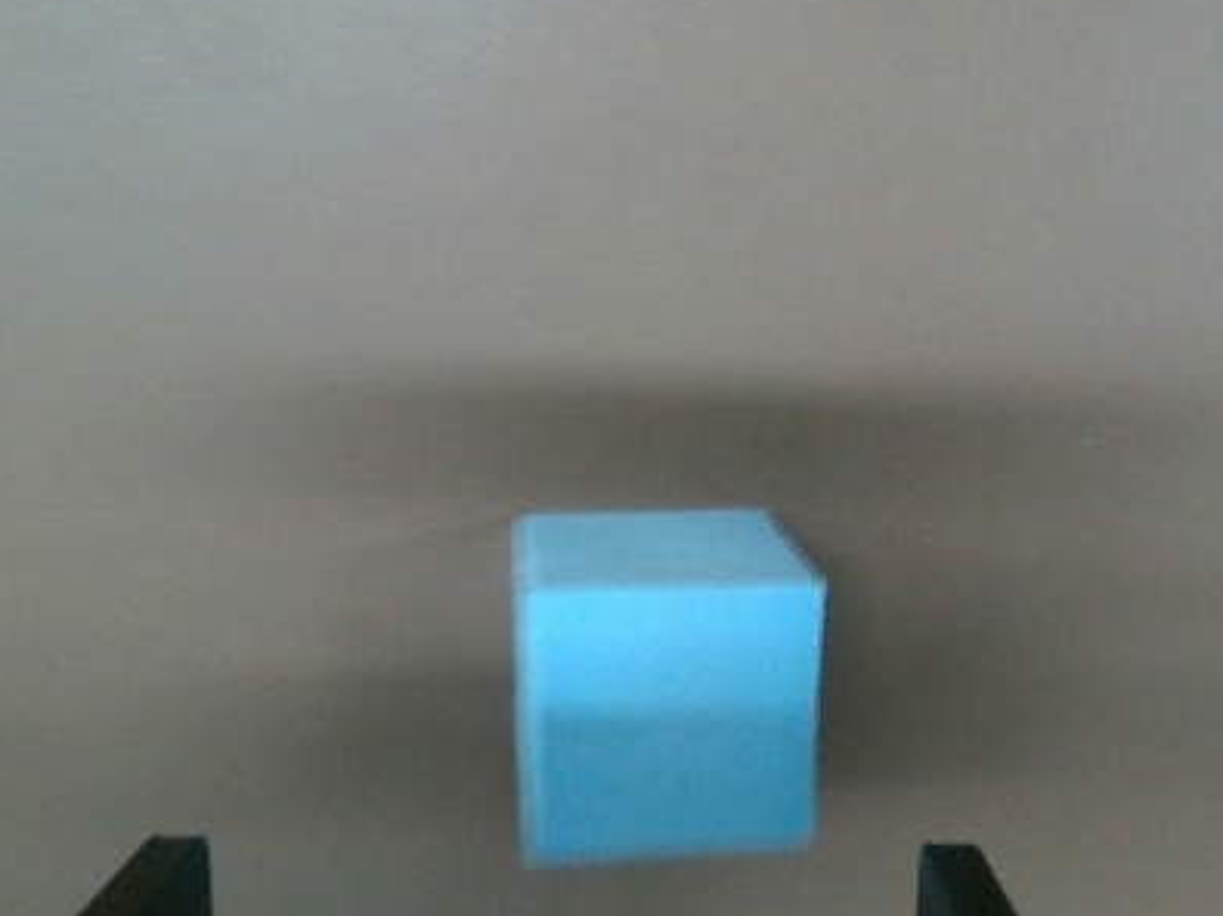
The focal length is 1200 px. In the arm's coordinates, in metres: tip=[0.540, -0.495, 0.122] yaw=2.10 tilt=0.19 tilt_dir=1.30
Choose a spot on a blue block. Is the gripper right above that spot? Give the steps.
Blue block: pixel (667, 623)
Spot straight below the gripper: (544, 676)
Offset right in the picture ≈ 0.023 m
Offset up in the picture ≈ 0.008 m
Picture right, in the arm's axes = (cos(yaw), sin(yaw)) = (cos(2.10), sin(2.10)) = (-0.505, 0.863)
Picture up, in the arm's axes = (-sin(yaw), cos(yaw)) = (-0.863, -0.505)
Move = offset right × picture right + offset up × picture up = 0.023 × (-0.505, 0.863) + 0.008 × (-0.863, -0.505) = (-0.019, 0.016) m
Target = tip + move = (0.540, -0.495) + (-0.019, 0.016) = (0.521, -0.479) m
Length of the move = √((-0.019)² + 0.016²) = 0.025 m
Lined up (within 0.02 m)? 0.025 ≥ 0.02, so no
